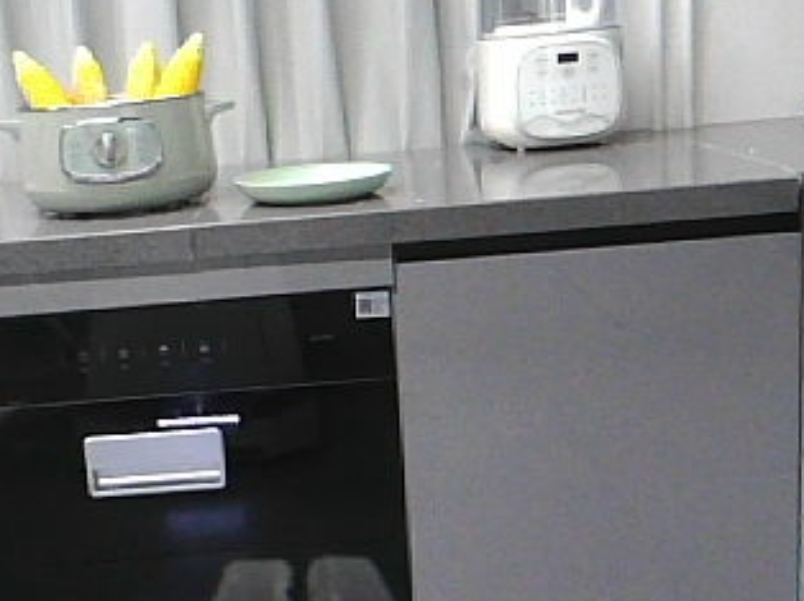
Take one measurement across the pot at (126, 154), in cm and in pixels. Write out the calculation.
Real size ≈ 24.3 cm
Opposite edges: (22, 164), (211, 147)
Size in pixels = √((211 − 22)² + (164 − 147)²) = 190 px
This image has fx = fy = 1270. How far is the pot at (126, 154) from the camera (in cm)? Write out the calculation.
Distance from the camera = focal length × real size ÷ size in pixels = 1270 × 24.3 ÷ 190 = 162.4 cm
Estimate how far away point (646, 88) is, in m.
2.036
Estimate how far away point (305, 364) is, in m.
1.466
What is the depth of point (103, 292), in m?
1.439
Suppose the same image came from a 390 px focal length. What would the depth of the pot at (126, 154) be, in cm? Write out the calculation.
Distance from the camera = focal length × real size ÷ size in pixels = 390 × 24.3 ÷ 190 = 49.9 cm
